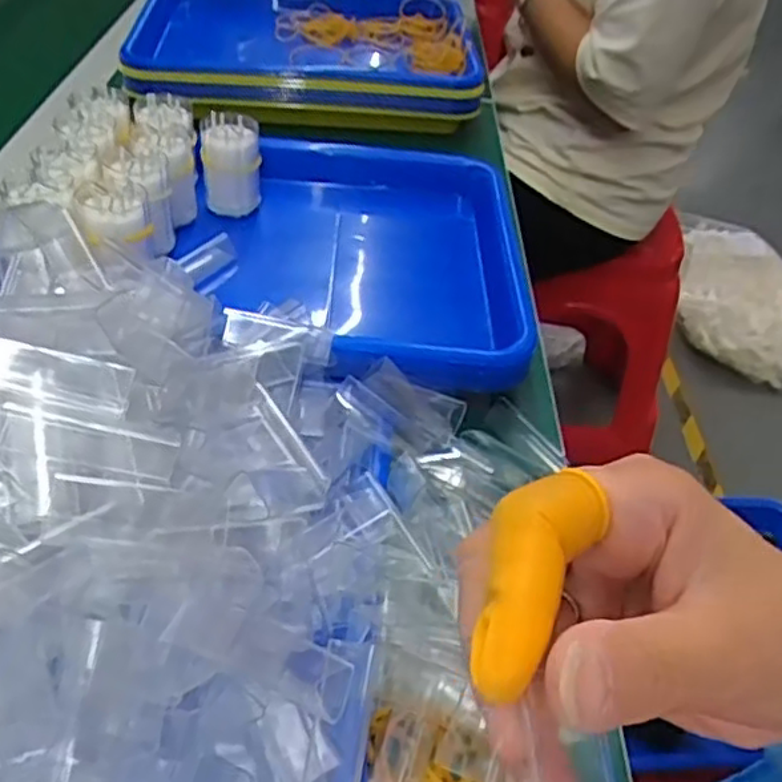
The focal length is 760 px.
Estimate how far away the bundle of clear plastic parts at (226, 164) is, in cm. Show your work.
Edge pixels: (229, 112), (229, 217)
Real size ≈ 7.6 cm
Size in the image = 217 − 112 = 105 px
Depth = focal length × real size / size in the image = 760 × 7.6 / 105 = 55.0 cm
